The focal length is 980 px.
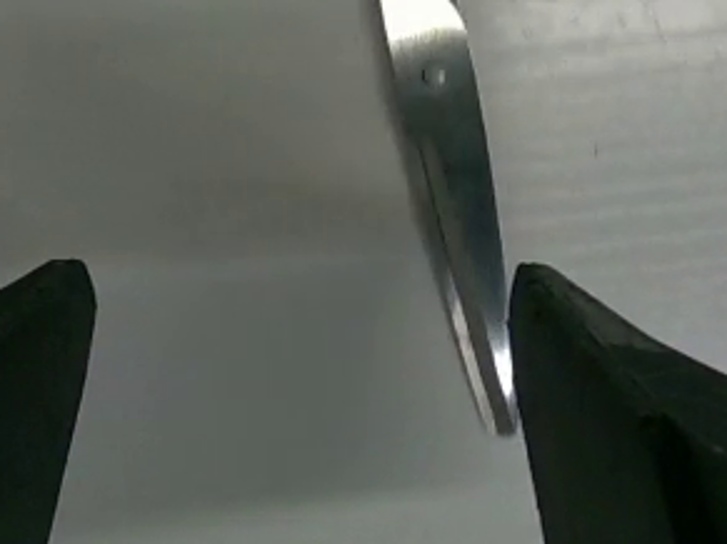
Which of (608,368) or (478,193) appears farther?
(478,193)

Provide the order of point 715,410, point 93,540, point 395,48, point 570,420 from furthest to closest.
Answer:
point 93,540, point 395,48, point 570,420, point 715,410

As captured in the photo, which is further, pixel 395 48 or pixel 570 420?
pixel 395 48

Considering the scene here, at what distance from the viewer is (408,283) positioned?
183 mm

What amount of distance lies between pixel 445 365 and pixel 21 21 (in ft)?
0.327

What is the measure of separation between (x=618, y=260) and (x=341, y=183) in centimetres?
5.4

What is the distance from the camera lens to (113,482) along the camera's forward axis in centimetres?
19.4

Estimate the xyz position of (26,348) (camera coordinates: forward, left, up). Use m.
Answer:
(0.120, 0.041, -0.009)

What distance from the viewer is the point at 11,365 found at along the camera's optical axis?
4.47 inches

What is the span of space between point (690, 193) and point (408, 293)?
55 millimetres

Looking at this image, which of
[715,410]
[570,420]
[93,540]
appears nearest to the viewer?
[715,410]

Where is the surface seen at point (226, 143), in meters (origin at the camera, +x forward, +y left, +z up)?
(0.173, 0.025, 0.023)

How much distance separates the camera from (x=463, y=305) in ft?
0.605

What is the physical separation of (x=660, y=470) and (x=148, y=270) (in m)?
0.118

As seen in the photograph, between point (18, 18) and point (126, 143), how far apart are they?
0.093ft

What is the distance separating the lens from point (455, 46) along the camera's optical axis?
167 millimetres

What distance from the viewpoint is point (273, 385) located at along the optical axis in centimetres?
18.8

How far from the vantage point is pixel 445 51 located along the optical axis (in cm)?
16.7

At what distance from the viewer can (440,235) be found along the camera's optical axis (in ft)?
0.589

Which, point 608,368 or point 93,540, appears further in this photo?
point 93,540

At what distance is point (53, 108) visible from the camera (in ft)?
0.556

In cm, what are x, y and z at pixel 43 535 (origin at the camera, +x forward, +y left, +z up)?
(12.9, 4.2, -3.4)

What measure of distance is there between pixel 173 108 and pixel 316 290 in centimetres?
4.2
